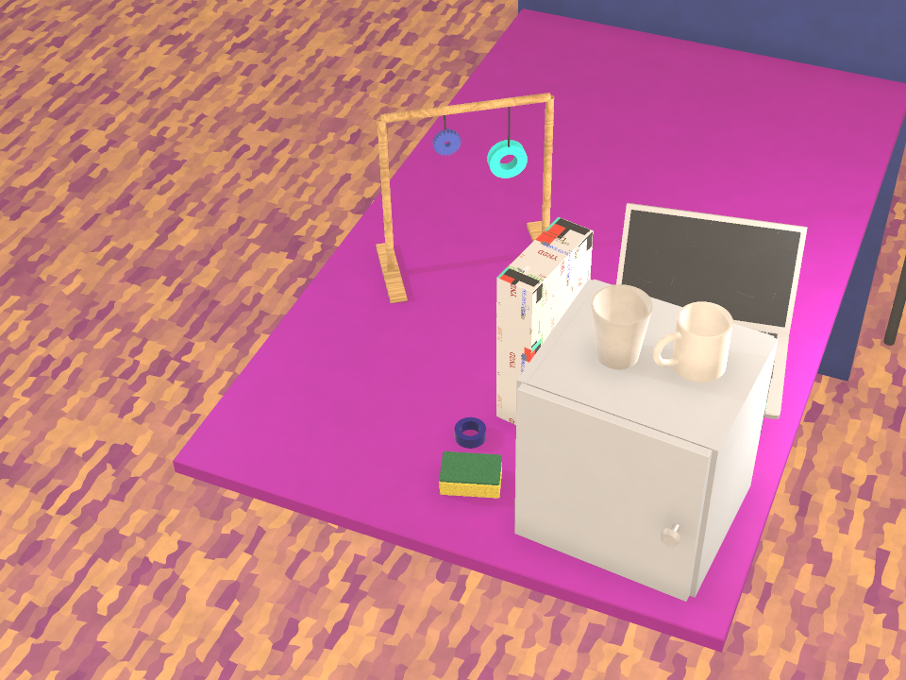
Figure out whether the mug seen at <698, 342> or the surface at <784, 263> is nearer the camera. Return JSON. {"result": "mug seen at <698, 342>"}
Figure out whether the sponge seen at <471, 474> or the surface at <102, 316> is nearer the camera. Return JSON. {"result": "sponge seen at <471, 474>"}
Figure out whether the surface at <705, 545> or the surface at <505, 429> is nearer the camera. Return JSON. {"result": "surface at <705, 545>"}
Figure out whether the surface at <748, 270> or the surface at <584, 522> is nearer the camera. Return JSON. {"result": "surface at <584, 522>"}
Please report the distance between the lens and the surface at <484, 269>. [meters] Round it. Return JSON. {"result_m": 2.5}
Estimate the distance that separates the mug seen at <698, 342> and the surface at <748, 270>. [meters] Round it. Return JSON. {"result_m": 0.6}
Estimate the distance that separates the surface at <584, 522> and the surface at <784, 263>. [meters] Round it. Return JSON. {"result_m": 0.6}
